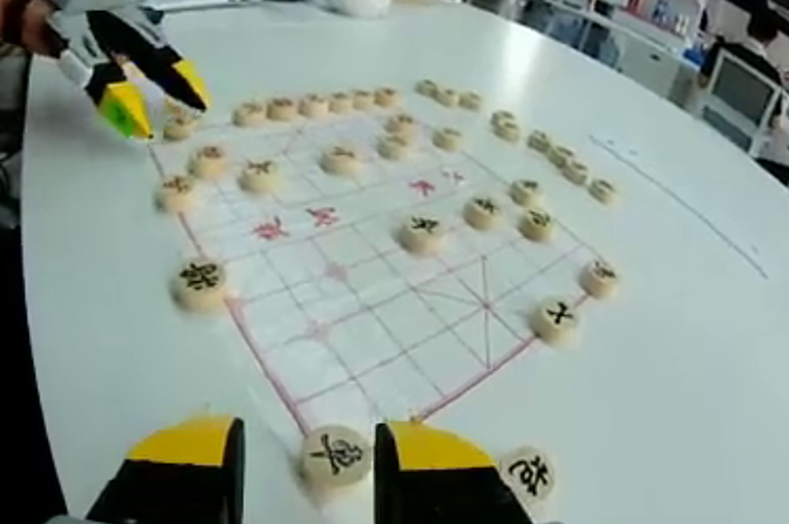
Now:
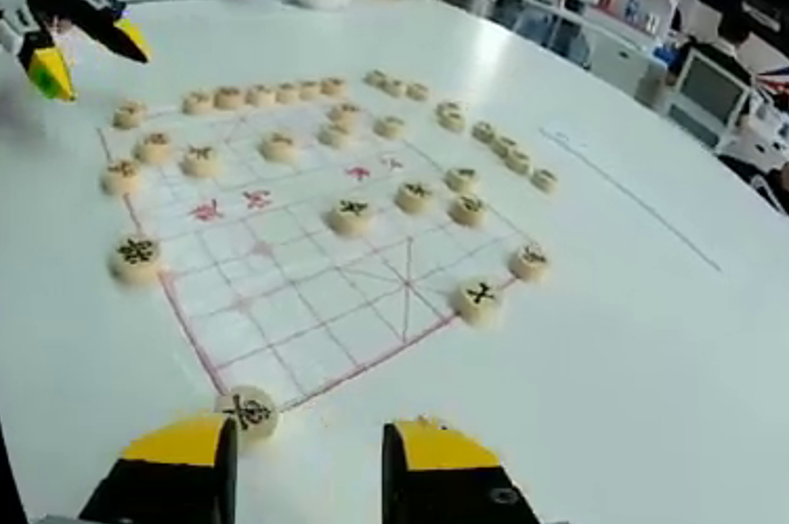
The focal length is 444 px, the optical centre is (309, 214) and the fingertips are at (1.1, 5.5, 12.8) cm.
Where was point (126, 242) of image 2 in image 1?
[189, 266]
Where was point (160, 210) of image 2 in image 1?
[220, 229]
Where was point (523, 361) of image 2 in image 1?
[602, 383]
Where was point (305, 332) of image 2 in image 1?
[387, 361]
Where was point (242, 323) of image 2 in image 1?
[319, 352]
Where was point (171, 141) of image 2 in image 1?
[225, 155]
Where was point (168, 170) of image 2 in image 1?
[226, 186]
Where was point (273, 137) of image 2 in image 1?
[334, 150]
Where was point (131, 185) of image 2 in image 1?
[185, 202]
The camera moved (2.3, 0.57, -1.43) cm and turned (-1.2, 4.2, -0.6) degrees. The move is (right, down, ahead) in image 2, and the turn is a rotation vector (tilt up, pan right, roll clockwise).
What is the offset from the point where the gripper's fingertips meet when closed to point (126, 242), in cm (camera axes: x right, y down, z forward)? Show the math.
In image 1: (189, 266)
Lens distortion: too large to triangulate
Depth ~ 22.6 cm
Right of the camera ~ -9.9 cm
Down from the camera ~ 1.5 cm
Offset = (right, down, depth) - fingertips = (-9.9, 1.5, 22.6) - (1.1, 5.5, 12.8) = (-11.0, -4.0, 9.8) cm
Would closing now pinch that exact spot? no
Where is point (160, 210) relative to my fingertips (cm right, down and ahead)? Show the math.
In image 1: (220, 229)
Lens distortion: too large to triangulate
Depth ~ 26.8 cm
Right of the camera ~ -9.3 cm
Down from the camera ~ -0.3 cm
Offset = (right, down, depth) - fingertips = (-9.3, -0.3, 26.8) - (1.1, 5.5, 12.8) = (-10.4, -5.8, 14.0) cm
Would closing now pinch that exact spot? no
